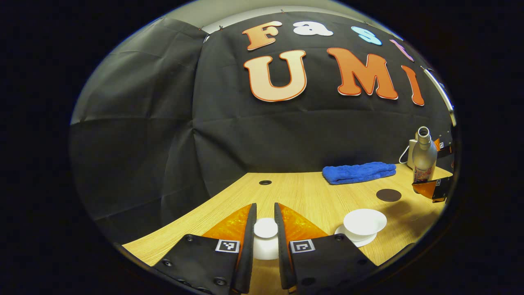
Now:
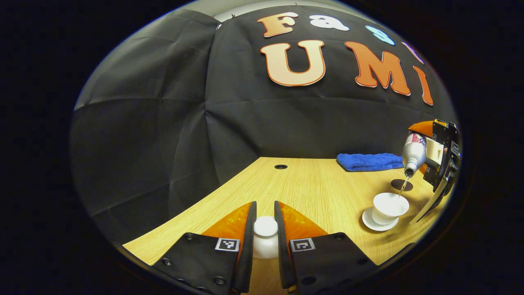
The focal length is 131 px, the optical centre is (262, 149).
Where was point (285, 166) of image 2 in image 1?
[270, 182]
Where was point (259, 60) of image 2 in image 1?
[242, 75]
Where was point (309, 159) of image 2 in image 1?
[295, 173]
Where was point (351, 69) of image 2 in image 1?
[333, 78]
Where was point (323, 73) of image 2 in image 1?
[304, 86]
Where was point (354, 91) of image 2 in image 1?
[336, 102]
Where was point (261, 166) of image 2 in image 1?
[246, 183]
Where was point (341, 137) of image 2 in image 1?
[326, 150]
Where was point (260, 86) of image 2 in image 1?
[244, 102]
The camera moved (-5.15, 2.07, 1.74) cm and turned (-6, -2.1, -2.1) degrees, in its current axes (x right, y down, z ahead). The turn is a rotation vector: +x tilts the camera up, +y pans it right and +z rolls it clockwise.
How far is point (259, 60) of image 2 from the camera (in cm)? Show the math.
In image 1: (242, 75)
Lens distortion: too large to triangulate
Depth by eye ≈ 54.5 cm
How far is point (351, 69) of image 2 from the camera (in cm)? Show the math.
In image 1: (333, 78)
Lens distortion: too large to triangulate
Depth by eye ≈ 38.7 cm
